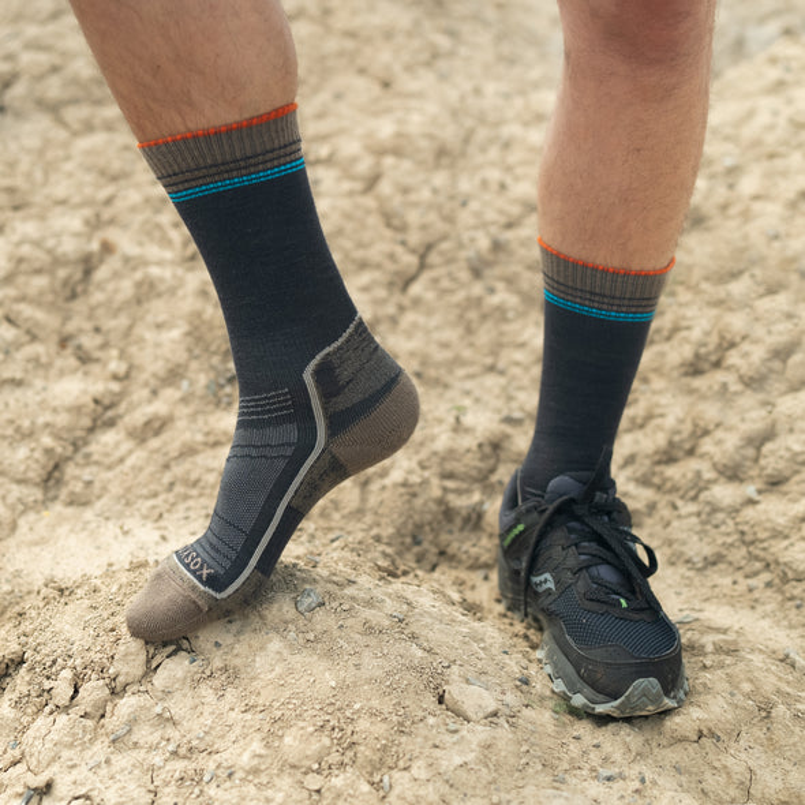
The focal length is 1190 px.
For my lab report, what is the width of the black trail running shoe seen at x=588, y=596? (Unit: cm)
Maybe 9.6 cm.
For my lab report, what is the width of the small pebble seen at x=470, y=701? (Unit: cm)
Maybe 2.4 cm.
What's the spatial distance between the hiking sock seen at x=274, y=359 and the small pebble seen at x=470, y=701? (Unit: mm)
Close to 272 mm.
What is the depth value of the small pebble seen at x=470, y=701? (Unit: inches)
32.3 in from the camera.
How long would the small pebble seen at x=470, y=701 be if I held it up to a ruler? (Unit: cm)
Around 3.8 cm long.
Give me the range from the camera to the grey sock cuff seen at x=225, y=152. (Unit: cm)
Looks like 76.2 cm.
